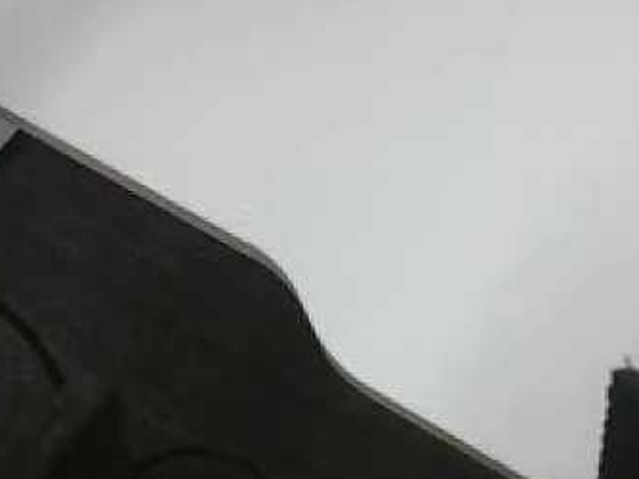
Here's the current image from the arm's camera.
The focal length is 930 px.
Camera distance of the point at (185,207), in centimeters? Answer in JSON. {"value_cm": 35.1}
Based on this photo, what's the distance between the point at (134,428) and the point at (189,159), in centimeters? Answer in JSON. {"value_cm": 88.3}
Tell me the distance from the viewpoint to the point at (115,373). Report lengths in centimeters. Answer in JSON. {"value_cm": 121.4}
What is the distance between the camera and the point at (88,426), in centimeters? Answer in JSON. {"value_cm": 10.7}
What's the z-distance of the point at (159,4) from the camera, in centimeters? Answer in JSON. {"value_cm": 39.0}
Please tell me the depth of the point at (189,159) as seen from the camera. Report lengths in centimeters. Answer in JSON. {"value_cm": 35.9}
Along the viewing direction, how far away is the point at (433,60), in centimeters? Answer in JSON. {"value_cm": 36.0}
